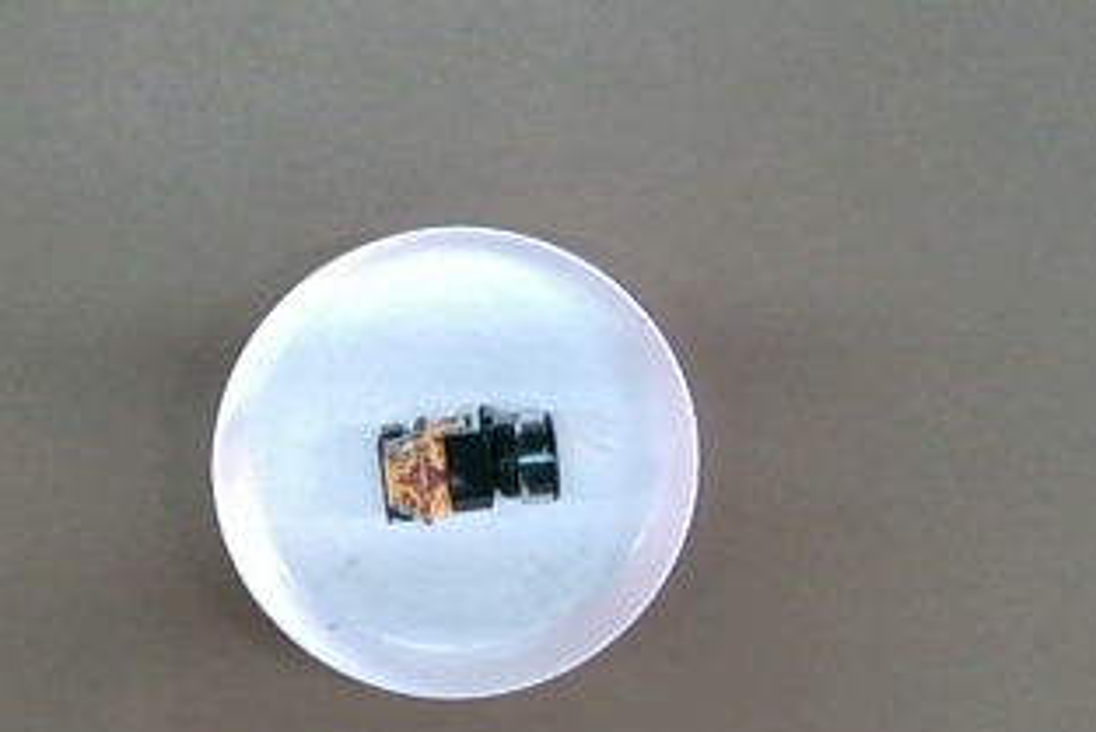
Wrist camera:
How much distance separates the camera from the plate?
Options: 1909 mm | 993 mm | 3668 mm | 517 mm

517 mm

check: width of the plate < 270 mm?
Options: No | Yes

Yes

